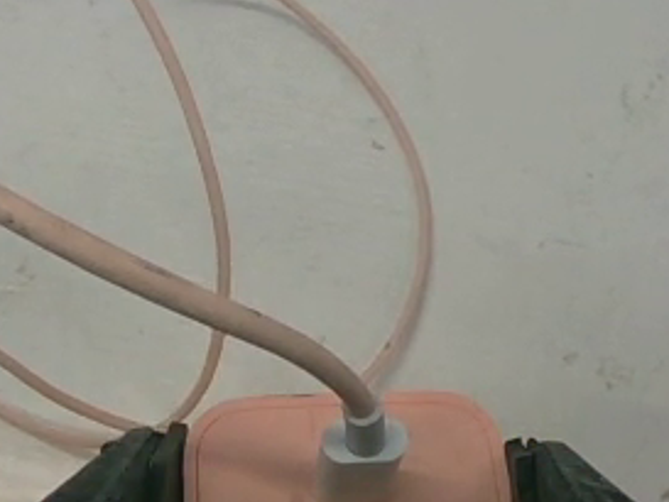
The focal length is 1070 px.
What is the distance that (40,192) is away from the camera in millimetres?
320

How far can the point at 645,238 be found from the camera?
0.31m

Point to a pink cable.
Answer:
[50, 221]

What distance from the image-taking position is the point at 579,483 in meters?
0.12

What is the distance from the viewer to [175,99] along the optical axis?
33.3 cm

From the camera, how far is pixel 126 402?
293 millimetres

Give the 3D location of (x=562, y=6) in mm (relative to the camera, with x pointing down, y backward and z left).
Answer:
(-78, -345, -73)

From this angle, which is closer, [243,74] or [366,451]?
[366,451]

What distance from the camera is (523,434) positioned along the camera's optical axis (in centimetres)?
28.7

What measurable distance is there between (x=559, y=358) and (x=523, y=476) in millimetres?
173

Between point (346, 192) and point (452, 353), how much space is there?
2.31 inches

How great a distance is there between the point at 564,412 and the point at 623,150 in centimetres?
8.6

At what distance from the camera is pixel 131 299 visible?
12.03 inches

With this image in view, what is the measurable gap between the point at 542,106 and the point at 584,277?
2.27 inches

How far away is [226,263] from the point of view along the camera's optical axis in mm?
309

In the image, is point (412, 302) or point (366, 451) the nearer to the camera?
point (366, 451)

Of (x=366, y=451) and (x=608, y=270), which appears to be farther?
(x=608, y=270)

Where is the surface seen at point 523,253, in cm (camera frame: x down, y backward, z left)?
(0.1, -30.9, -5.5)
